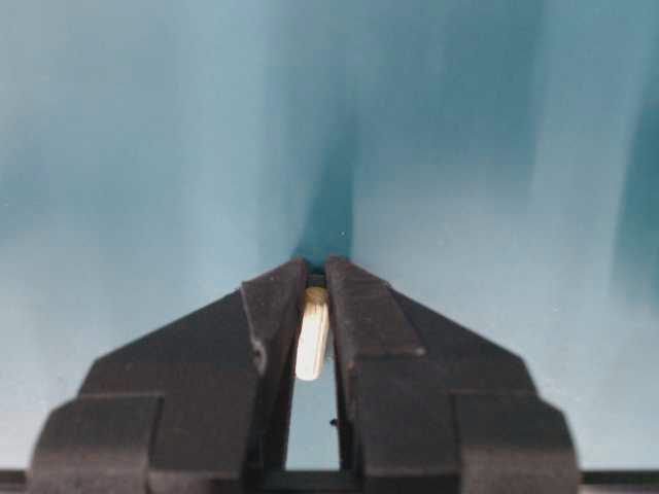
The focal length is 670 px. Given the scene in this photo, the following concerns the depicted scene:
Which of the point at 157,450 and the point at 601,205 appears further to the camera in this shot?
the point at 601,205

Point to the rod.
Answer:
[313,330]

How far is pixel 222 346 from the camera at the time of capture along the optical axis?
0.096 meters

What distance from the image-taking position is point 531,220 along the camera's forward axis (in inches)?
6.82

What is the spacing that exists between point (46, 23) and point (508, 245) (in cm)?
12.6

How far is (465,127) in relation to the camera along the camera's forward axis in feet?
0.538

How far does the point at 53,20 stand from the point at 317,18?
0.062 metres

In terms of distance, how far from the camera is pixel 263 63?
15.9cm

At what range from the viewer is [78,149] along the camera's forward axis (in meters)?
0.169

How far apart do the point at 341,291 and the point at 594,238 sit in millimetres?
82

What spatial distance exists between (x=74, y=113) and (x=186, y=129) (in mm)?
28

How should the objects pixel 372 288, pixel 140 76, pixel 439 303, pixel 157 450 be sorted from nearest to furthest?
pixel 157 450 < pixel 372 288 < pixel 140 76 < pixel 439 303

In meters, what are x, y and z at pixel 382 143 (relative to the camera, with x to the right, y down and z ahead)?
(0.014, -0.028, 0.166)

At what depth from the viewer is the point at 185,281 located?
182 millimetres

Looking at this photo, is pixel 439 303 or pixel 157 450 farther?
pixel 439 303

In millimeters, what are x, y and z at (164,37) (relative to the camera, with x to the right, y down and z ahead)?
(-38, -51, 157)

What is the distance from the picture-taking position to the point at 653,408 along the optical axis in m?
0.195

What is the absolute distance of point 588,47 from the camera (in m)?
0.156
